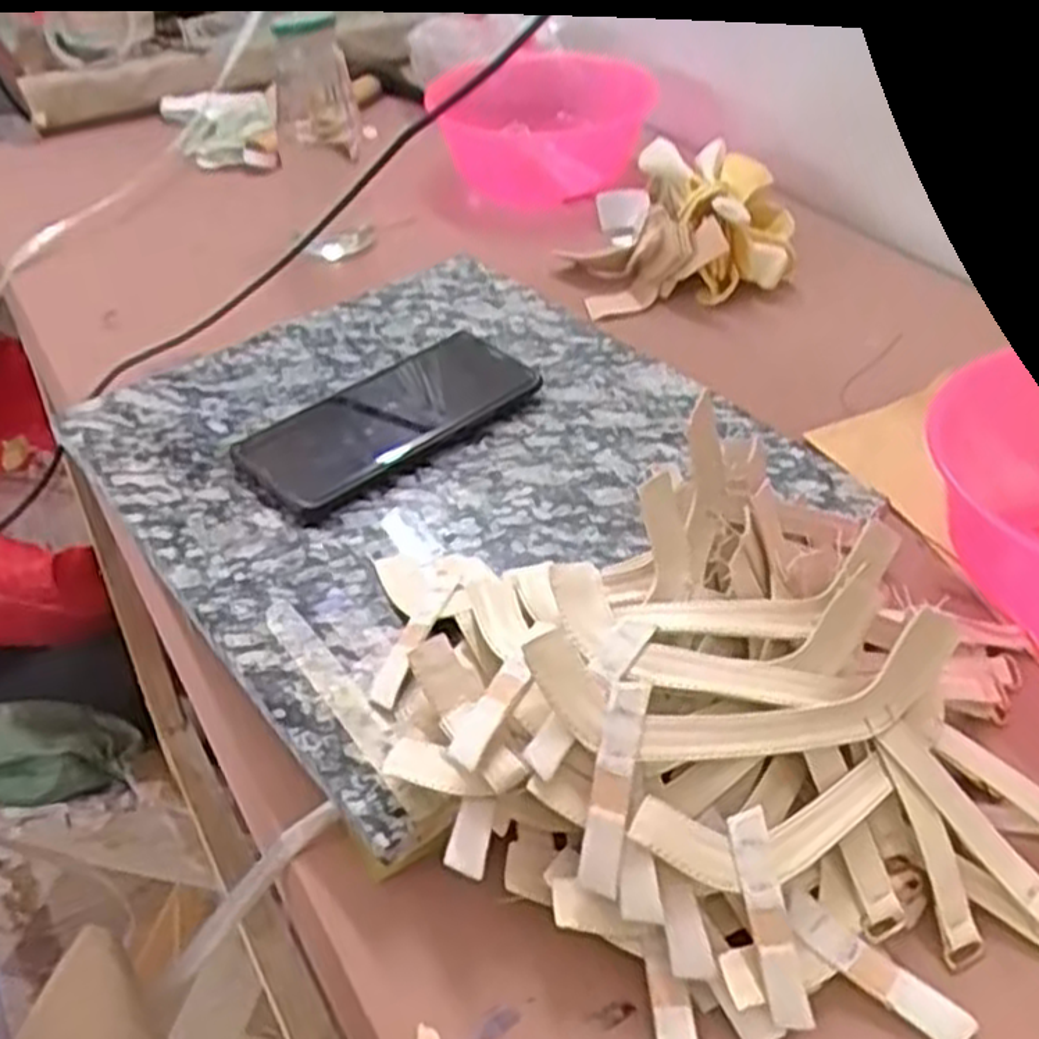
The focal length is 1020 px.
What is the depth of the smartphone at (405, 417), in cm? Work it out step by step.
Edge pixels: (257, 493), (508, 354)
Physical span across the line of sight ≈ 15.6 cm
Apparent span = √((508 − 257)² + (493 − 354)²) = 287 px
Depth = focal length × physical span / apparent span = 1020 × 15.6 / 287 = 55.4 cm
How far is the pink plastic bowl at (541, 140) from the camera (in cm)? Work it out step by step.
Edge pixels: (424, 103), (656, 103)
Physical span across the line of sight ≈ 19.5 cm
Apparent span = 656 − 424 = 232 px
Depth = focal length × physical span / apparent span = 1020 × 19.5 / 232 = 85.7 cm
